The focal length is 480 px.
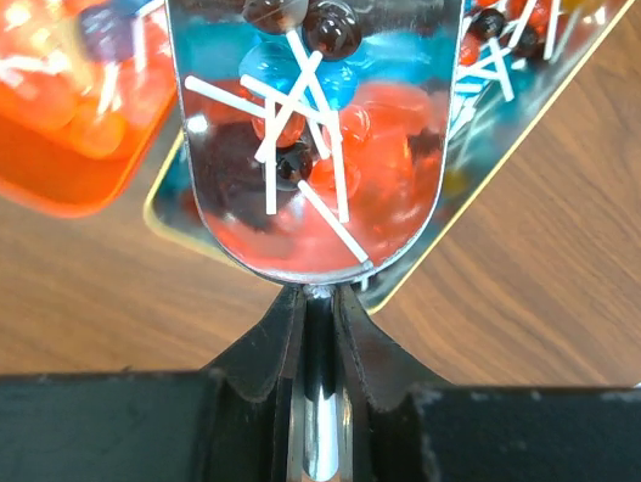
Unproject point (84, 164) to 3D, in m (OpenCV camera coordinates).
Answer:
(-0.098, -0.032, 0.199)

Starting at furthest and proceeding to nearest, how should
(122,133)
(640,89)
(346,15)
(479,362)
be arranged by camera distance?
(479,362) → (640,89) → (122,133) → (346,15)

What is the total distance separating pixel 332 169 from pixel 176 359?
21.7cm

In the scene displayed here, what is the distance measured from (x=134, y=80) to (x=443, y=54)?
14.1 cm

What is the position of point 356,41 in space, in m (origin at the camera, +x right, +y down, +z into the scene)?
(0.008, -0.042, 0.101)

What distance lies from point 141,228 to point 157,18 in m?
0.102

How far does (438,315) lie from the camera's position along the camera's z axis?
0.988 feet

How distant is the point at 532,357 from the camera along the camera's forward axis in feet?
1.099

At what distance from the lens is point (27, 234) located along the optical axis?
23.5 centimetres

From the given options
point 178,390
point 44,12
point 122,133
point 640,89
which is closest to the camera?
point 178,390

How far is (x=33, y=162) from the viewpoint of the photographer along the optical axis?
0.181 meters

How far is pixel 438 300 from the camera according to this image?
0.294 metres

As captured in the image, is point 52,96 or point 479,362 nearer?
point 52,96

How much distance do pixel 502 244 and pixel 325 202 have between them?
0.194 meters

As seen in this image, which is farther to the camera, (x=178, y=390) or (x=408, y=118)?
(x=408, y=118)

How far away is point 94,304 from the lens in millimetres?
262

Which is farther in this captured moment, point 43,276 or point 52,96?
point 43,276

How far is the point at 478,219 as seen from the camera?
0.268 m

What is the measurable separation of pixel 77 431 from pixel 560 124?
0.263m

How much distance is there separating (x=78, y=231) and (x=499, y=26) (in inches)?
8.55

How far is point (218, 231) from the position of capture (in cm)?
11.2

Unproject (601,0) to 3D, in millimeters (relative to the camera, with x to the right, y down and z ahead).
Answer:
(115, -98, 191)

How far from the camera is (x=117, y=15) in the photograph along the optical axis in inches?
7.17
